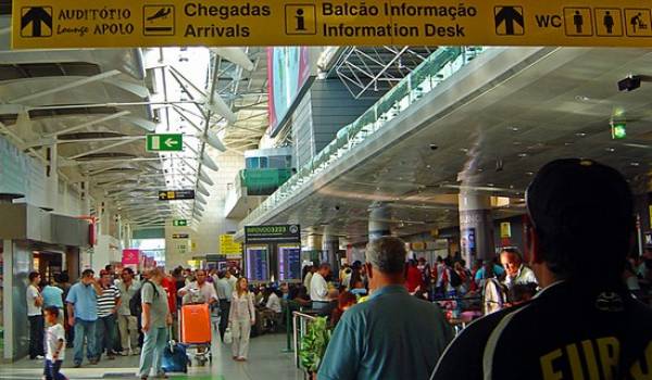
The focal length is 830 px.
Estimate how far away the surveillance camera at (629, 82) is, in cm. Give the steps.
Endpoints: (617, 87), (641, 80)
Actual size: about 38.2 cm
Apparent size = sqrt((641 - 617)^2 + (87 - 80)^2) = 25 px
Distance from the camera = focal length * actual size / apparent size = 830 * 38.2 / 25 = 1268.2 cm
